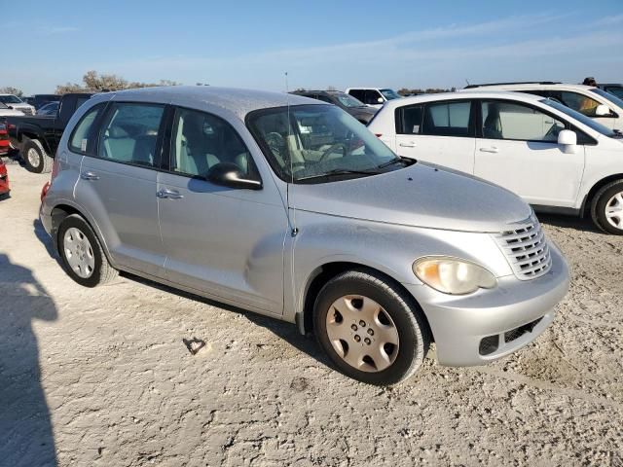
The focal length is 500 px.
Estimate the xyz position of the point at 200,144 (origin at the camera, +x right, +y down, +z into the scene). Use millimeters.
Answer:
(-811, -648, 3633)

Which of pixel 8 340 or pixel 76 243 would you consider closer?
pixel 8 340

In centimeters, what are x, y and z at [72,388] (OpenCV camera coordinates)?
(-147, 95, 306)

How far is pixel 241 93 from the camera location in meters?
3.90

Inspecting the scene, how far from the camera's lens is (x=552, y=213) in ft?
21.0

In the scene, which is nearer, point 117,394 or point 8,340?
point 117,394

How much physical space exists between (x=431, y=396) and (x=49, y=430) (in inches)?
84.9

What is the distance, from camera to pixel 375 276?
2.85 meters

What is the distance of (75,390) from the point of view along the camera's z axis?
304cm

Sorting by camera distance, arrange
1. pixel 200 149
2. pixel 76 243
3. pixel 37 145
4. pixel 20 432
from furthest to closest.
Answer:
pixel 37 145 > pixel 76 243 > pixel 200 149 > pixel 20 432

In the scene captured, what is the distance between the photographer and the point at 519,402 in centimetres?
293

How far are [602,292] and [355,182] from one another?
269cm

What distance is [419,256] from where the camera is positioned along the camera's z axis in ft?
8.93

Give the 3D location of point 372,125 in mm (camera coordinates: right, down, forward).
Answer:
(889, -1587, 7297)

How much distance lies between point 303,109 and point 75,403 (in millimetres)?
2564

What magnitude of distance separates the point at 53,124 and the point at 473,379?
10.8 m

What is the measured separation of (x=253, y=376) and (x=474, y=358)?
1369 millimetres

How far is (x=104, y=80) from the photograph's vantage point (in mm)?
45094

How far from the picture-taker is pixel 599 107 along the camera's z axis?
835 centimetres

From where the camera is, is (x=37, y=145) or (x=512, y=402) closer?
(x=512, y=402)

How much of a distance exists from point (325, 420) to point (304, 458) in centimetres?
32

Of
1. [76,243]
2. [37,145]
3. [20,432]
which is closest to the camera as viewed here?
[20,432]

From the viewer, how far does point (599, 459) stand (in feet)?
8.05
